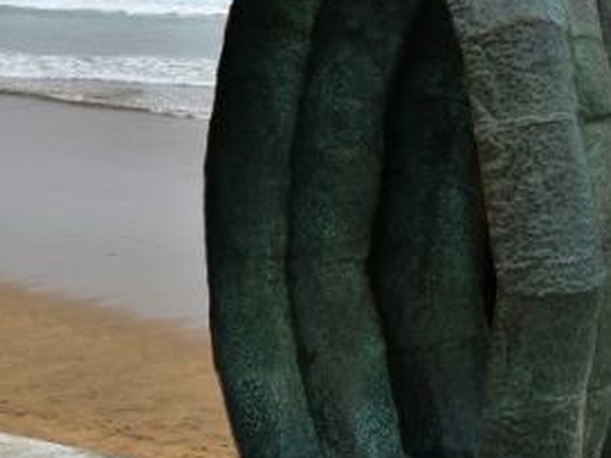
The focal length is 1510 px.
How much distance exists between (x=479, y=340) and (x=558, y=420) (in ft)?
3.41

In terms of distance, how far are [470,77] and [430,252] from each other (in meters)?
1.21

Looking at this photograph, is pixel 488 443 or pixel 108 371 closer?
pixel 488 443

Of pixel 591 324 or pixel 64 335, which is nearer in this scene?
pixel 591 324

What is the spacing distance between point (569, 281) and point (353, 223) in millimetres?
1272

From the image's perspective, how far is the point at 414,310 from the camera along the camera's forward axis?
417 centimetres

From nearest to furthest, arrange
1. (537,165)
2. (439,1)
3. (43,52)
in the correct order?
1. (537,165)
2. (439,1)
3. (43,52)

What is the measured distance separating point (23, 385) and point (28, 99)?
12857 mm

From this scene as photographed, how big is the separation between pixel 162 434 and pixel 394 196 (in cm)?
369

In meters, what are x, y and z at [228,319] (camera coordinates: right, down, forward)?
(-0.22, 0.25, 4.22)

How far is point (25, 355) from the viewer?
8.78m

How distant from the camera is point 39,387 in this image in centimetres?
820

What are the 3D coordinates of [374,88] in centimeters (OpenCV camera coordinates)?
(18, -38, 409)

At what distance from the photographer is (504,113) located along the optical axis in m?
2.96

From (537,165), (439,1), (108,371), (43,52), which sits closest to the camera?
(537,165)

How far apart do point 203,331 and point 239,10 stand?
557 centimetres

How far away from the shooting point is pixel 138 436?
7.49 m

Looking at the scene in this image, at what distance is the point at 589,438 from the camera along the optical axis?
10.8 feet

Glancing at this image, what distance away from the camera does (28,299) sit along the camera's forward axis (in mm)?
10039

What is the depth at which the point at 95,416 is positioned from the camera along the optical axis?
7770 millimetres

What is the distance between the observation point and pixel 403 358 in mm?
4208

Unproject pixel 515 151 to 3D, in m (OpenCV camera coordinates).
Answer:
(0.40, -0.15, 2.95)
